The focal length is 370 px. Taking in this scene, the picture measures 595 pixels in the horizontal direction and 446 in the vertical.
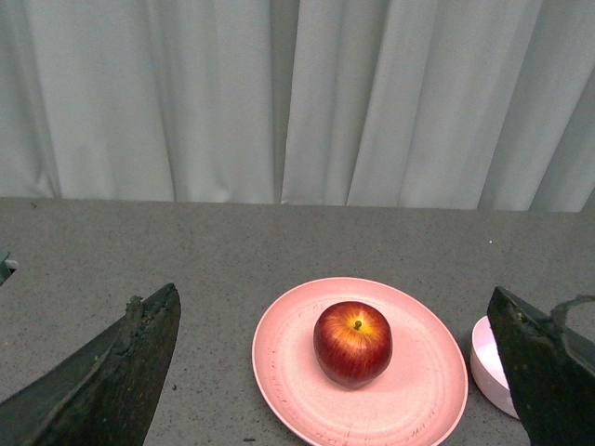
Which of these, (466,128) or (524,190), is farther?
(524,190)

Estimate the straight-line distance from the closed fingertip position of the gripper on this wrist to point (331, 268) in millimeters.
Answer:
459

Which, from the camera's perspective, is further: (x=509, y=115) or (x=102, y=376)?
(x=509, y=115)

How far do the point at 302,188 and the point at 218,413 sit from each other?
1.408 ft

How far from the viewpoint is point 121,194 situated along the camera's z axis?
2.247 ft

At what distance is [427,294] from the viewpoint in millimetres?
524

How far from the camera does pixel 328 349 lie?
360 mm

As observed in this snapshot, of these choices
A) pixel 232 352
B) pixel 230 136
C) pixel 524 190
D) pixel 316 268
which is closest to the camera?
pixel 232 352

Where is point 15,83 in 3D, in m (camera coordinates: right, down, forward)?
(-0.443, -0.229, 0.579)

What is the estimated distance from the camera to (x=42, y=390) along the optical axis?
6.2 centimetres

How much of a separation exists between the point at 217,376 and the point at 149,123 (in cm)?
42.9

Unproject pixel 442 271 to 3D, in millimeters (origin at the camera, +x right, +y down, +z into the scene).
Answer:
(223, 67, 568)

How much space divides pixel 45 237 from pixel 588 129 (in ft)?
3.13

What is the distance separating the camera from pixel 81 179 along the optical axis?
2.179 feet

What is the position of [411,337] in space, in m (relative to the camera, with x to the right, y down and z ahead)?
(0.136, 0.130, 0.439)

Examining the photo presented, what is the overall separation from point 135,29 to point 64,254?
0.35 metres

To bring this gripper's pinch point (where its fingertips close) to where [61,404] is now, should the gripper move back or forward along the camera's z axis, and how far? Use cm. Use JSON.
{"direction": "back", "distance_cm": 4.2}

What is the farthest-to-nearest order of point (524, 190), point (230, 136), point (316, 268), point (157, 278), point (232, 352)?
point (524, 190), point (230, 136), point (316, 268), point (157, 278), point (232, 352)

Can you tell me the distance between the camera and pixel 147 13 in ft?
1.74

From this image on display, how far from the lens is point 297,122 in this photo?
60.9cm

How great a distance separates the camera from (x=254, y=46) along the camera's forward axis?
550mm

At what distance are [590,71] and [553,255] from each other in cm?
30.7

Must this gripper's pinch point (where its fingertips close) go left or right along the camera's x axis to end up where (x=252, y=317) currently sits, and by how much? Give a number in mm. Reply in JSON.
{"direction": "left", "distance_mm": 66}

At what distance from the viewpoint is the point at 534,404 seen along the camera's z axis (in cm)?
8.1

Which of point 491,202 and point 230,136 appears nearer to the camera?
point 230,136

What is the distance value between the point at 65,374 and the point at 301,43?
0.56 metres

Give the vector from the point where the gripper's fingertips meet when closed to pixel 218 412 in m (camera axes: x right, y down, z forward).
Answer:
(-0.086, 0.160, 0.256)
